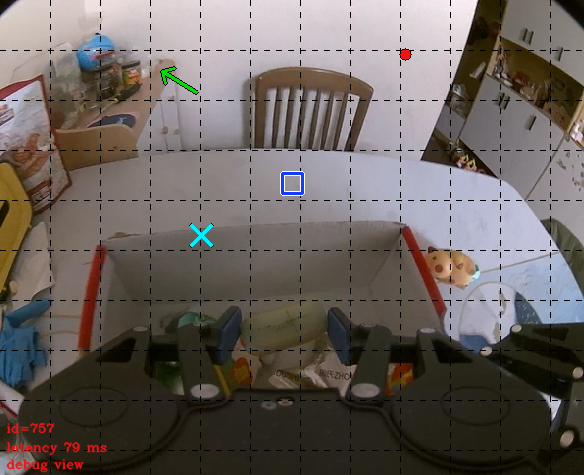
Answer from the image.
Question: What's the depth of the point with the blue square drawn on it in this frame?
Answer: About 42.9 centimeters.

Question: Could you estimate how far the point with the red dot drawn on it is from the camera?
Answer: About 87.7 centimeters.

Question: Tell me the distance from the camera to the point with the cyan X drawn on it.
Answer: About 21.0 centimeters.

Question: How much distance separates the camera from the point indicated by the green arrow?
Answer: About 72.7 centimeters.

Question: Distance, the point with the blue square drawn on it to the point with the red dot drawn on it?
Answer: About 100.5 centimeters.

